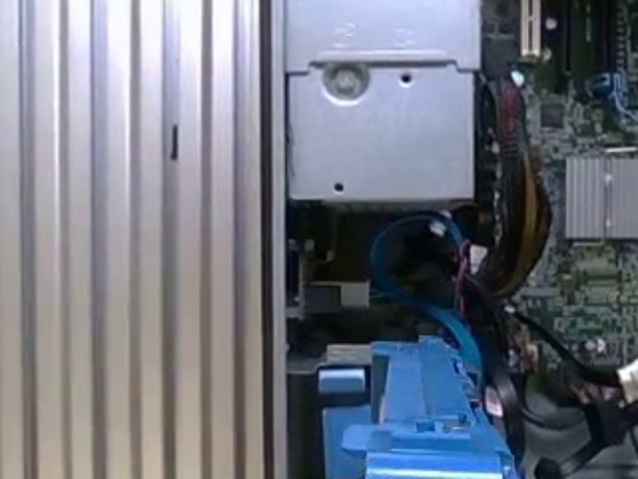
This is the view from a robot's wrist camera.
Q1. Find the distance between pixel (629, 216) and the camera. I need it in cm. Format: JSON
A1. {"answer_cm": 39.3}

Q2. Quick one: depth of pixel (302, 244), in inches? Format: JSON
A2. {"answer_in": 11.5}

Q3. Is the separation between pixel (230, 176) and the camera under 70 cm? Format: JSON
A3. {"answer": true}

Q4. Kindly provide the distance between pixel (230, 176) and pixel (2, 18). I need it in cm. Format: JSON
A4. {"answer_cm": 15.0}

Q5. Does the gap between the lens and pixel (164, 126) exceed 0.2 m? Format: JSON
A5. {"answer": true}

